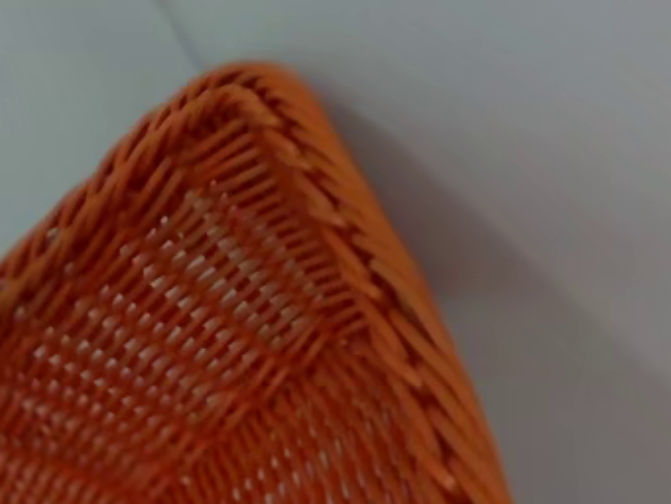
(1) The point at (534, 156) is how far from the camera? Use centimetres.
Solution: about 28.9 centimetres
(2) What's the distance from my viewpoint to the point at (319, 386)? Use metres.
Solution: about 0.430 metres
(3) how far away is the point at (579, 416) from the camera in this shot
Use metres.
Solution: about 0.350 metres
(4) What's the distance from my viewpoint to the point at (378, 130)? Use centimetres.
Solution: about 31.9 centimetres
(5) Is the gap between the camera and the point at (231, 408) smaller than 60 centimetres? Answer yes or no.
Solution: yes
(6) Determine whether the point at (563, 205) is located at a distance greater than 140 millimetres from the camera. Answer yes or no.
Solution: yes
